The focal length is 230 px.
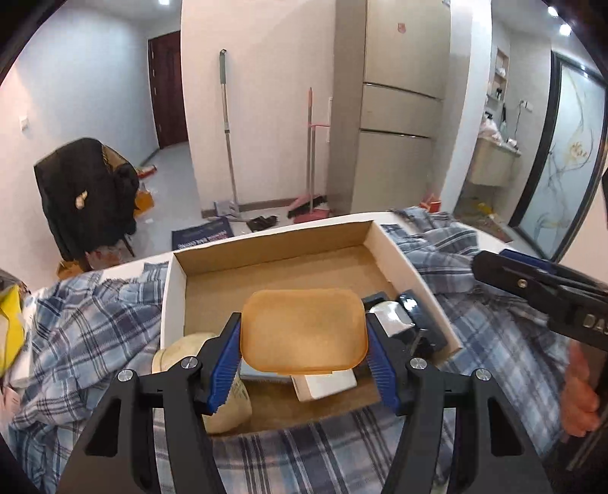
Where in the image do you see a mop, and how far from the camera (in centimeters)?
(227, 133), 124.4 centimeters

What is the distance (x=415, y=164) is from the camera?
3.893 ft

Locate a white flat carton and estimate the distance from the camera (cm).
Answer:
[323,384], 14.7 cm

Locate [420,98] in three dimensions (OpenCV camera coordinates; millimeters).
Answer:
(604, -824, 897)

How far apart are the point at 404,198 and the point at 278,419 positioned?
145.5cm

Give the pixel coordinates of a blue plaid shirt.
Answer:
[95, 323]

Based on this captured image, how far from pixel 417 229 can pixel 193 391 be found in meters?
0.371

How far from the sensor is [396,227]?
0.343 m

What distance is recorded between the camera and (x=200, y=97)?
106.4 cm

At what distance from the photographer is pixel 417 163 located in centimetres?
118.2

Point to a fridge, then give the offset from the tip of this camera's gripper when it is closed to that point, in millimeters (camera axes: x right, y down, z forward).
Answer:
[399,106], offset (481, -789, 796)

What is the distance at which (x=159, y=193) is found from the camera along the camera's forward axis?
6.438 feet

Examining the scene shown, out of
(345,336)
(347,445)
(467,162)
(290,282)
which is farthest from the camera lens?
(467,162)

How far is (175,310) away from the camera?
0.192m

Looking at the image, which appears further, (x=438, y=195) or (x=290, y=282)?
(x=438, y=195)

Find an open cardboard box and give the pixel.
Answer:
(274, 247)

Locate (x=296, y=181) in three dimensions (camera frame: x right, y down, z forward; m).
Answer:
(-0.053, -0.536, 1.617)

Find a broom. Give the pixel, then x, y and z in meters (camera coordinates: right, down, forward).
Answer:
(310,151), at (0.036, -0.608, 1.262)

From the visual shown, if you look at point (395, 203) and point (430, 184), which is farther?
point (430, 184)

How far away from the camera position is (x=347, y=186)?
1310mm

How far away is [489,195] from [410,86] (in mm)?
1899

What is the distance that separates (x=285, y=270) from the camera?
0.865ft

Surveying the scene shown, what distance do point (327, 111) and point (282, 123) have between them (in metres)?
0.306
